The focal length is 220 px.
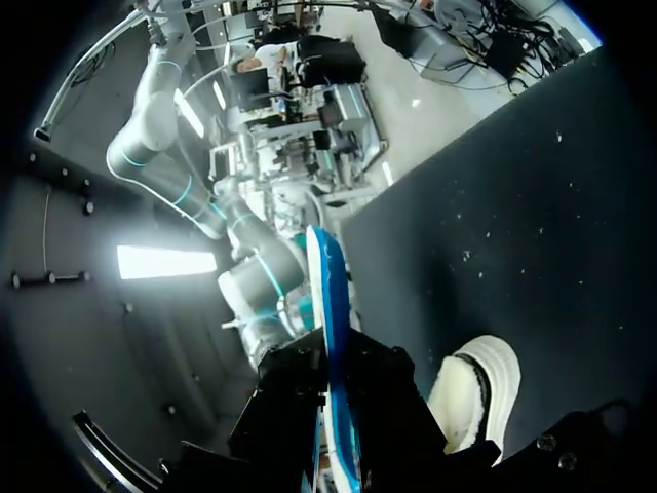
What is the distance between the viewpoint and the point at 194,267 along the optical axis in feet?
7.95

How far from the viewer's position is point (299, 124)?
179.7 centimetres

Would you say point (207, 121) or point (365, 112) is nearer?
point (365, 112)

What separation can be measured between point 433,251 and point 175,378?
3.34 m

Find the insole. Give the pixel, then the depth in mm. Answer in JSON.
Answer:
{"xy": [330, 308], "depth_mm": 88}

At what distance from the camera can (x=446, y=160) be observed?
0.579ft

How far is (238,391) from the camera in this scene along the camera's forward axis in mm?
3206

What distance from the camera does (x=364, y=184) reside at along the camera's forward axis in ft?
7.53

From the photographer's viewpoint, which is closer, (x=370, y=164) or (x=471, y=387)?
(x=471, y=387)

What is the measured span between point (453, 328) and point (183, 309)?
3.60 meters

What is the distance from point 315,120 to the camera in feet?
6.04

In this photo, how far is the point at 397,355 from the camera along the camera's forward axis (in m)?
0.08

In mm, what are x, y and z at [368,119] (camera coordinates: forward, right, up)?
(1590, 283, 1132)

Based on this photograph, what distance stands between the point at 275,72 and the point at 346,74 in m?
0.74

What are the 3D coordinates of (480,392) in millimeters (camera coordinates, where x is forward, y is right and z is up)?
(117, 117, -112)

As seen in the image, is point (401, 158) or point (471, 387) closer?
point (471, 387)

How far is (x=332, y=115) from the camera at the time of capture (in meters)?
1.60

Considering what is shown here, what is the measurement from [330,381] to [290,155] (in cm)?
394.5
